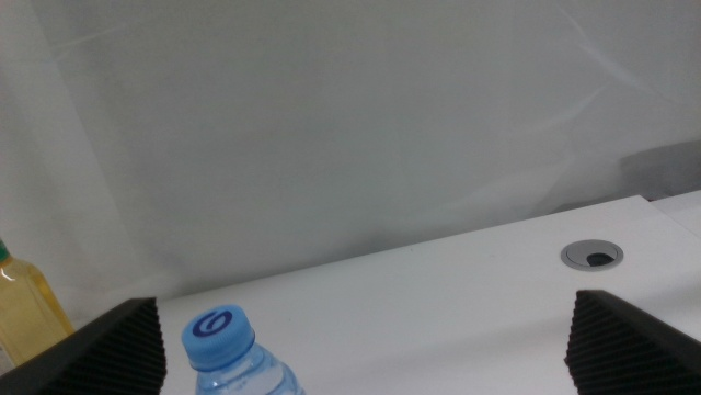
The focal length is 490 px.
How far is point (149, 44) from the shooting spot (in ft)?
1.646

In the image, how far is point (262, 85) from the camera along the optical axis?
0.523 m

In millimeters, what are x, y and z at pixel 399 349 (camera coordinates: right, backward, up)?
(48, -425, -128)

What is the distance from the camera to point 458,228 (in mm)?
606

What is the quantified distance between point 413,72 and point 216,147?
0.229m

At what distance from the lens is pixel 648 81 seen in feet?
1.856

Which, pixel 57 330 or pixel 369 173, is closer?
pixel 57 330

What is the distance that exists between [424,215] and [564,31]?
25.1cm

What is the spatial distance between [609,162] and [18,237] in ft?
2.297

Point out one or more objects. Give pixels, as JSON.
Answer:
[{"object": "water bottle", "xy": [225, 346]}]

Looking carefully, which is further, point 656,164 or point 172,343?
point 656,164

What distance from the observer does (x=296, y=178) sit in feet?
1.856

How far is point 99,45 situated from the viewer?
1.636 feet

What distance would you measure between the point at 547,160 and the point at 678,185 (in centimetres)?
17.9

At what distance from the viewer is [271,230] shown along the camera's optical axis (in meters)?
0.591

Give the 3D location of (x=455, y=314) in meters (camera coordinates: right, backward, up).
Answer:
(0.101, -0.450, -0.103)

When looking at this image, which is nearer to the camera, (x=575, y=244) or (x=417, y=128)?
(x=575, y=244)

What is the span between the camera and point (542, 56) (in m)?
0.540
